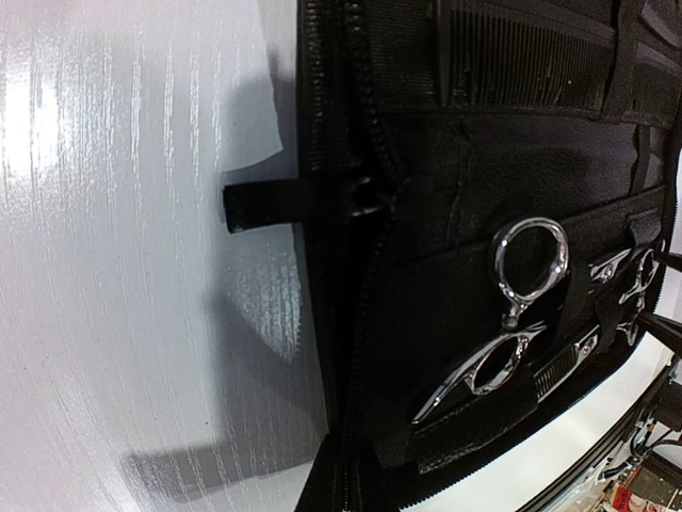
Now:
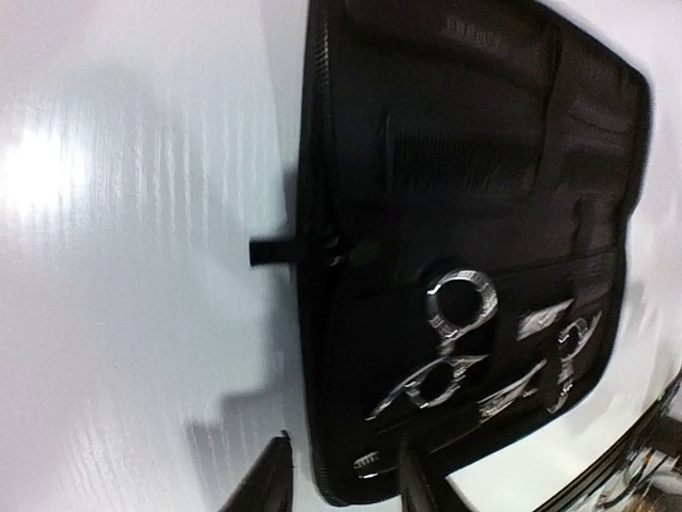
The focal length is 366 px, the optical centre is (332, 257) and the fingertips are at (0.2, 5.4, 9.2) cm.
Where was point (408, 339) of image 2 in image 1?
[464, 312]
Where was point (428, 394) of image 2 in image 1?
[484, 374]
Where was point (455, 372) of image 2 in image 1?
[520, 346]
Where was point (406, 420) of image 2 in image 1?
[455, 411]
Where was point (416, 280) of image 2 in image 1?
[475, 235]
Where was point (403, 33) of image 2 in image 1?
out of view
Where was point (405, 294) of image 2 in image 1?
[460, 254]
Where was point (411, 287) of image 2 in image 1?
[469, 244]
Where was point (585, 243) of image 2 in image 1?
[642, 178]
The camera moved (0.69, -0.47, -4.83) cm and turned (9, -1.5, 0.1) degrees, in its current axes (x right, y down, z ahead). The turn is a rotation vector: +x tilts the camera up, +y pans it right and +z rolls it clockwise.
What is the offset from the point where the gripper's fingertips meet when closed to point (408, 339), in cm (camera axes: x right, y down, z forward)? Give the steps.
Same point in image 1: (464, 312)
Lens distortion: small
With the camera's turn undone = (464, 312) rotated by (-9, 1.5, -0.1) degrees = (480, 373)
Shift in x = 480 - 408 = 72 px
Pixels from centre = 480 - 332 = 148 px
Depth = (focal length · move right - pixels from centre · move ahead) / shift = (366 · 0.69 - 148 · (-4.83)) / 72 = (252.54 - (-714.84)) / 72 = 967.38 / 72 = 13.4 cm
Right of the camera ≈ 2.9 cm
Down from the camera ≈ 3.1 cm
Offset = (right, down, depth) - fingertips = (2.9, 3.1, 13.4) - (0.2, 5.4, 9.2) = (2.7, -2.3, 4.2) cm
Between the fingers? no
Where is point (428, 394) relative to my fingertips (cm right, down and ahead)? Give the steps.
Same point in image 1: (484, 374)
Lens distortion: noticeable, but triangulation still works here
With the camera's turn undone = (484, 374) rotated by (-9, 1.5, -0.1) degrees = (506, 443)
Shift in x = 506 - 428 = 78 px
Pixels from centre = 506 - 332 = 174 px
Depth = (focal length · move right - pixels from centre · move ahead) / shift = (366 · 0.69 - 174 · (-4.83)) / 78 = (252.54 - (-840.42)) / 78 = 1092.96 / 78 = 14.0 cm
Right of the camera ≈ 4.0 cm
Down from the camera ≈ 5.6 cm
Offset = (right, down, depth) - fingertips = (4.0, 5.6, 14.0) - (0.2, 5.4, 9.2) = (3.8, 0.2, 4.8) cm
Between the fingers? no
